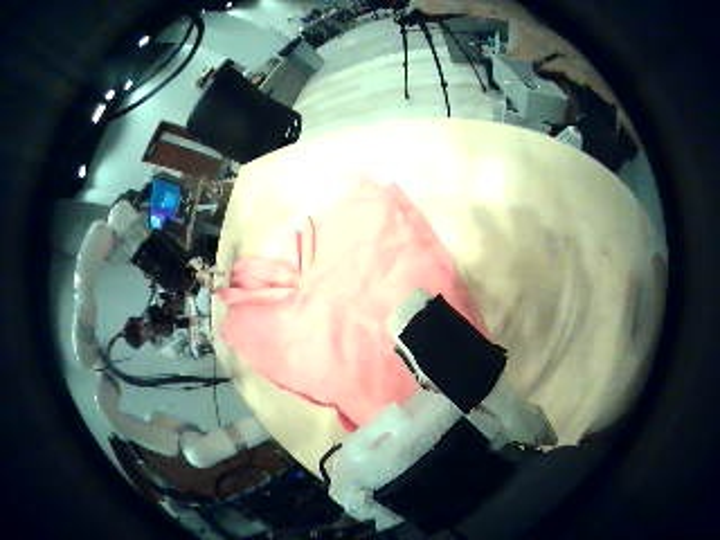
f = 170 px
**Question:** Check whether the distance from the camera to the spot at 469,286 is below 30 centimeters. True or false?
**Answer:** True

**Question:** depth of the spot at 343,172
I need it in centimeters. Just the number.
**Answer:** 24

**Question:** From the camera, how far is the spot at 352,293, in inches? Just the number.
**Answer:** 8

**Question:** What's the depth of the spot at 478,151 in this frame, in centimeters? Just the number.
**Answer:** 14

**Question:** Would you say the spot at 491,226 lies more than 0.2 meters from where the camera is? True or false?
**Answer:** False

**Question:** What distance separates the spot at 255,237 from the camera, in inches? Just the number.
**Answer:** 14

